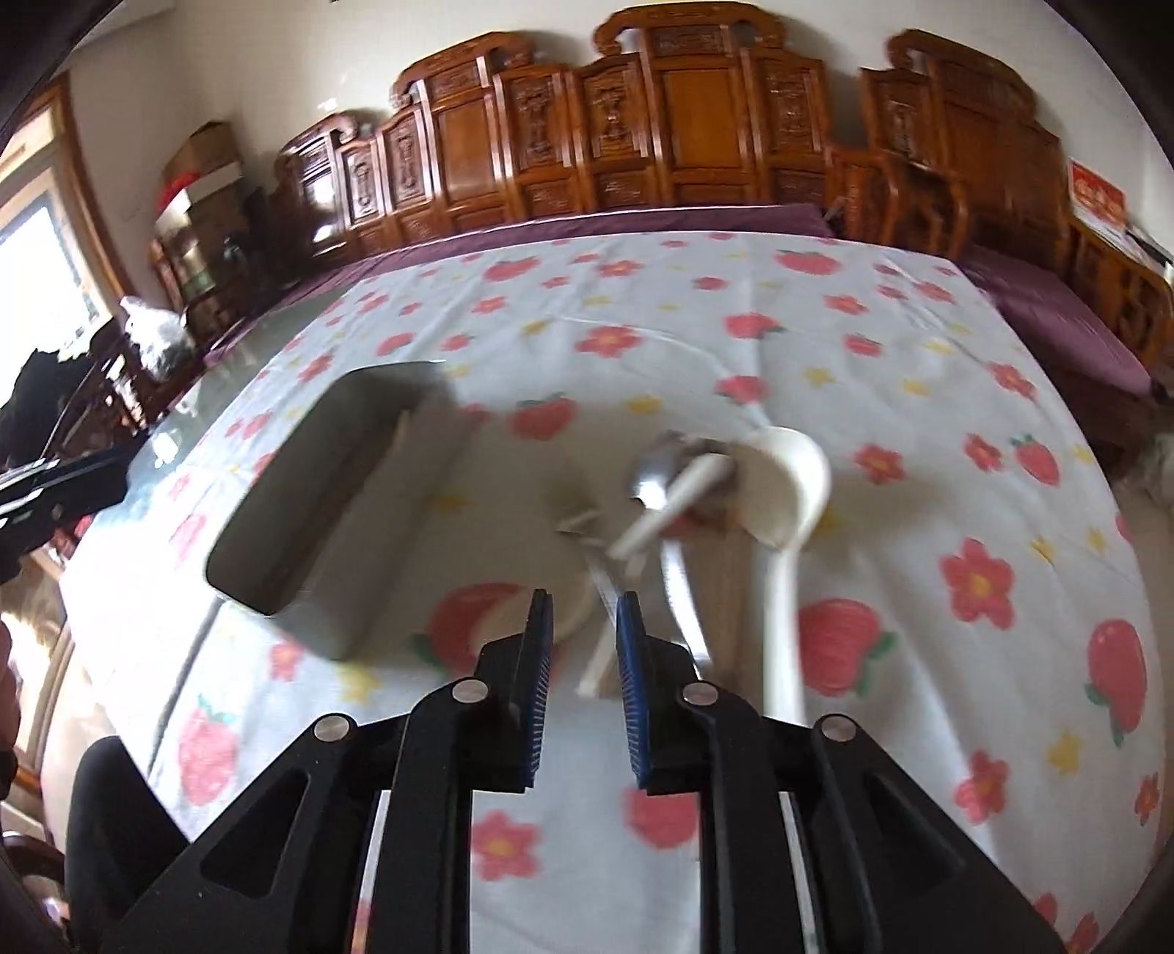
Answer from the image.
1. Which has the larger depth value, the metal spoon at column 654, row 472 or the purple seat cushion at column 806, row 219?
The purple seat cushion
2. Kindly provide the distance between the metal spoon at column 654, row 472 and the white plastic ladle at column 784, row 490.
0.070 metres
